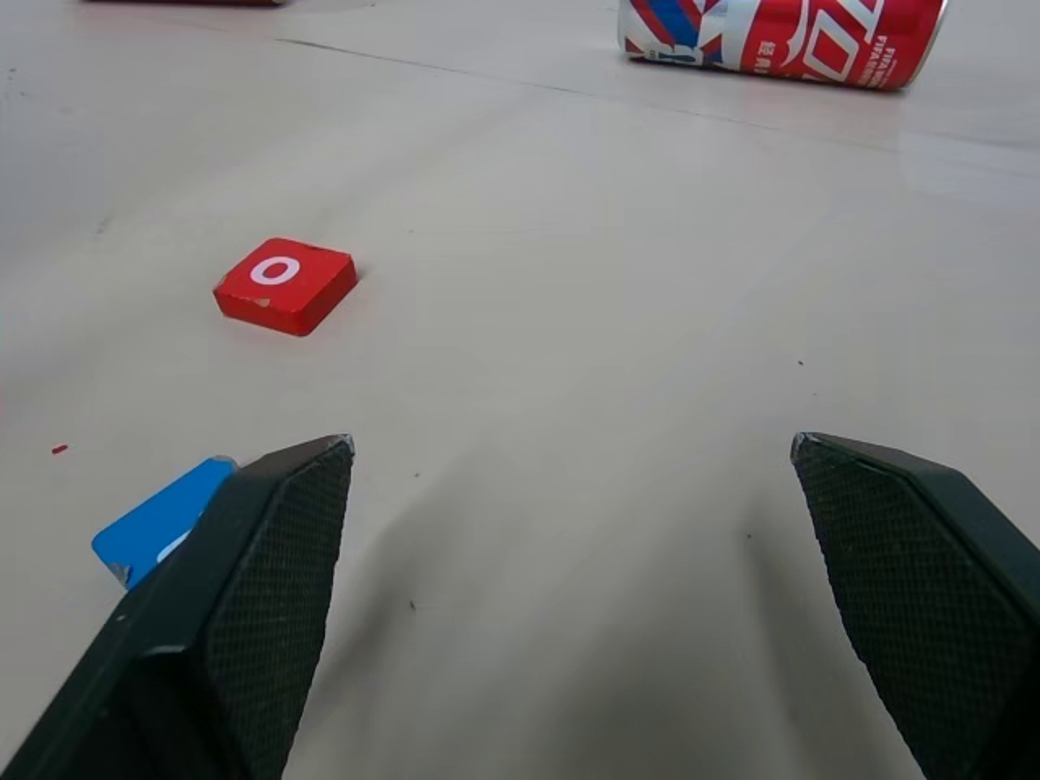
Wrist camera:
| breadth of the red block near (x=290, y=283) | 1.3 inches |
